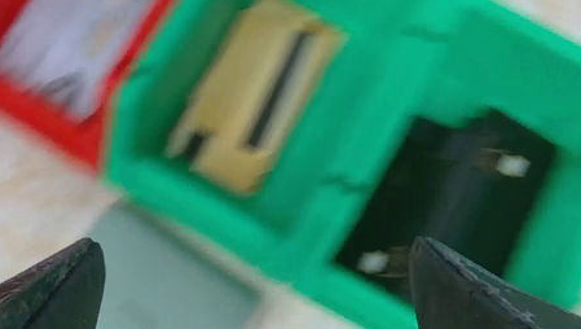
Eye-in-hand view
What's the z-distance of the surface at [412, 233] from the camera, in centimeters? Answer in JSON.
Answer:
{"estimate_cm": 31.8}
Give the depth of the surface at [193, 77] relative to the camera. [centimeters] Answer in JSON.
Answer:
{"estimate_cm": 33.6}
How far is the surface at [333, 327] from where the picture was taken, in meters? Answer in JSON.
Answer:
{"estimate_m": 0.331}
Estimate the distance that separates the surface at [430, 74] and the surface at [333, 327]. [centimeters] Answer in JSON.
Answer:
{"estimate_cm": 15.6}
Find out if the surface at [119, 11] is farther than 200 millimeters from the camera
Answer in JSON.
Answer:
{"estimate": true}
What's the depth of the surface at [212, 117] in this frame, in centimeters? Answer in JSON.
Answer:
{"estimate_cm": 34.1}
